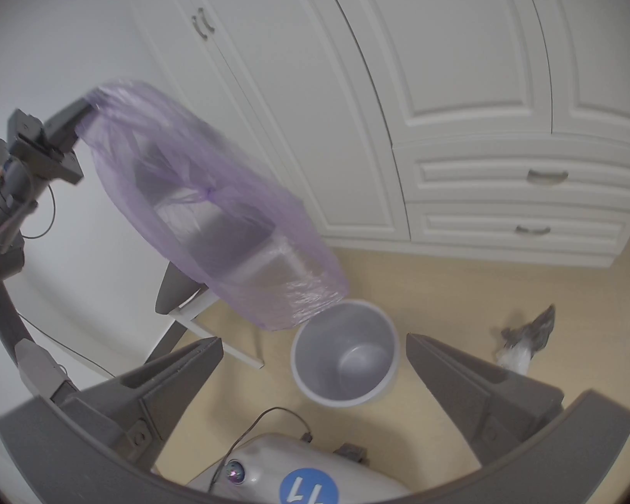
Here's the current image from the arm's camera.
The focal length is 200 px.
Input: please estimate depth for the spot at (320, 375)
(Unit: cm)
Output: 47.4 centimetres.
Input: The spot at (387, 87) vs the spot at (443, 228): is the first one farther from the camera? True or false?
Output: False.
Input: closer to camera: the spot at (245, 332) or the spot at (255, 411)?
Output: The spot at (255, 411).
Input: 100 centimetres: is the spot at (314, 124) farther than that from the camera? True or false?
Output: False.
